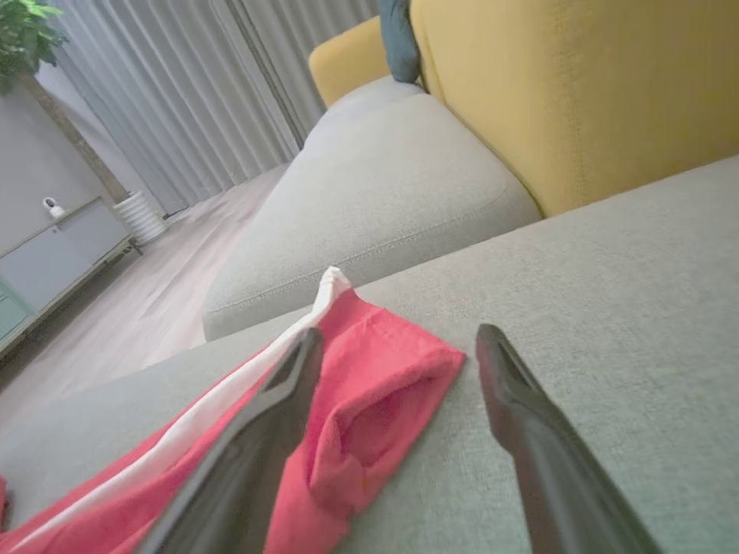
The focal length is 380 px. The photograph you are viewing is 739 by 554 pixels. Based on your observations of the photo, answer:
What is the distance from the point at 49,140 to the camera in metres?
3.014

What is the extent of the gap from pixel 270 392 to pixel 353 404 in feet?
0.339

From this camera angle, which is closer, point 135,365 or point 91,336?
point 135,365

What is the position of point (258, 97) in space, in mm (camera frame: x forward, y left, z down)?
(3448, 953, -1545)

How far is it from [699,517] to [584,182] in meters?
0.401

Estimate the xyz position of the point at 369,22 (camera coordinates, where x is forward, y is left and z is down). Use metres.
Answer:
(2.467, -0.006, -1.581)

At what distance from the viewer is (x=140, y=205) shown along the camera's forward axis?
3.197 metres

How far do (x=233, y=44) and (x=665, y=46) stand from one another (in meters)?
3.610

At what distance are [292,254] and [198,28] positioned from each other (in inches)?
137.54

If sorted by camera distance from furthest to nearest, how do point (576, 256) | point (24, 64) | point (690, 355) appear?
1. point (24, 64)
2. point (576, 256)
3. point (690, 355)

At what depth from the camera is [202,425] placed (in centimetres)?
22.1

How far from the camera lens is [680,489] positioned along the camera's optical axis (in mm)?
127

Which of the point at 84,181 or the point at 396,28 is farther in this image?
the point at 84,181

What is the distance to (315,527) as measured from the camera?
0.495 ft

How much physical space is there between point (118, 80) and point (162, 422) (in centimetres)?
409.6

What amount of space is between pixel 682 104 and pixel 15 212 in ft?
11.294

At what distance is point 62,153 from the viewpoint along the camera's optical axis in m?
3.095

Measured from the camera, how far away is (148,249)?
10.064ft

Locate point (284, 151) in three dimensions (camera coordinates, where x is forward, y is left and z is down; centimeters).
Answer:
(364.2, 77.6, -115.1)

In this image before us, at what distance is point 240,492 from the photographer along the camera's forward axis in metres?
0.061

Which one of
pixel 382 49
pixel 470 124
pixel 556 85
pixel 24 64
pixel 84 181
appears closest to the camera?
pixel 556 85

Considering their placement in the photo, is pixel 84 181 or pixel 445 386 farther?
pixel 84 181

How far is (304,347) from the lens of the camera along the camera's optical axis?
0.099 m
